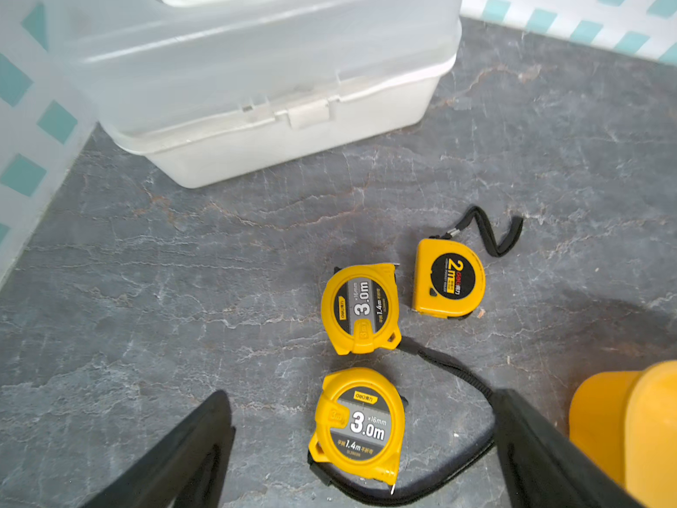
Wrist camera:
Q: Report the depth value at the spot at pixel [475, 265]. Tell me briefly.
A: The spot at pixel [475, 265] has a depth from the camera of 22.3cm.
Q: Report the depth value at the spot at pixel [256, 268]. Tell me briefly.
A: The spot at pixel [256, 268] has a depth from the camera of 25.2cm.
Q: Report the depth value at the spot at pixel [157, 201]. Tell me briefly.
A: The spot at pixel [157, 201] has a depth from the camera of 26.9cm.
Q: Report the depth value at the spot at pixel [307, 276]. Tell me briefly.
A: The spot at pixel [307, 276] has a depth from the camera of 25.0cm.
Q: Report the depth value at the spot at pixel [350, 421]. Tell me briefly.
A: The spot at pixel [350, 421] has a depth from the camera of 19.1cm.
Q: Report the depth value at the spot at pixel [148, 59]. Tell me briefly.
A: The spot at pixel [148, 59] has a depth from the camera of 16.3cm.
